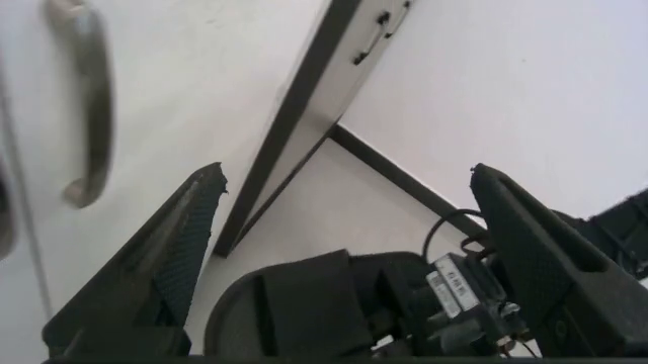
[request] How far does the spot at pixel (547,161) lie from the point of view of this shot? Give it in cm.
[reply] The depth is 121.0cm.
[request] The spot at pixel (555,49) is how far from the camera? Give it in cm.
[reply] Maybe 104.0cm.
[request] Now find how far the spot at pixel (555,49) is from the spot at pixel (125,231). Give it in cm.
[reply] 129.2cm or so.
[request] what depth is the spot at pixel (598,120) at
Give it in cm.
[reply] Estimated at 108.6cm.
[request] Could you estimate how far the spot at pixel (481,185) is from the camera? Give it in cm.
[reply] Its depth is about 12.3cm.
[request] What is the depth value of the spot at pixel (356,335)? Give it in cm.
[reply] 27.6cm or so.
